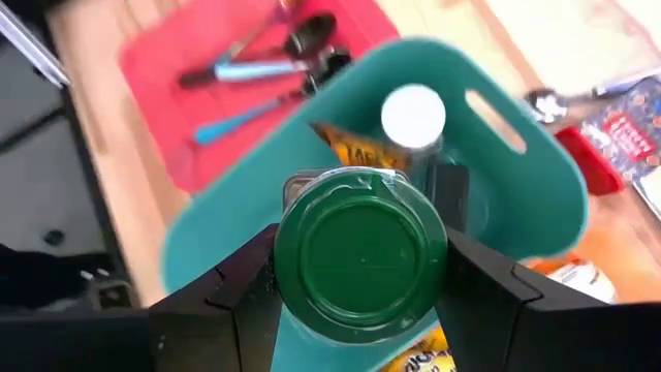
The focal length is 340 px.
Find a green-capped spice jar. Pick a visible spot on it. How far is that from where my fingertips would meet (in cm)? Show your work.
Where the fingertips would meet: at (361, 242), depth: about 10.9 cm
Green-capped spice jar: at (358, 255), depth: about 8.2 cm
Ahead = object depth - fingertip depth = 8.2 - 10.9 = -2.7 cm
Right of the fingertips: about -0.3 cm
Down from the fingertips: about -0.1 cm
Distance = sqrt(ahead^2 + right^2 + down^2) = sqrt((-2.7)^2 + (-0.3)^2 + (-0.1)^2) = 2.7 cm
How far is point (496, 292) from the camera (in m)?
0.066
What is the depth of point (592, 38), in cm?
32.5
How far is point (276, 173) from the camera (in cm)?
29.1
